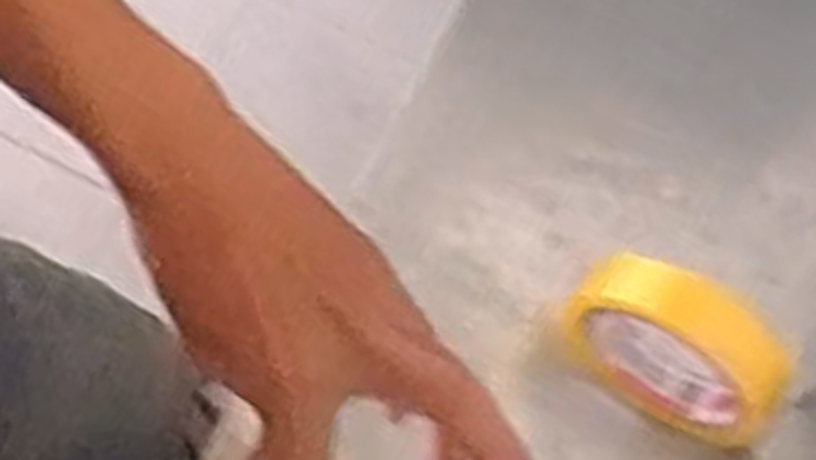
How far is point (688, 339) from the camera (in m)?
0.636
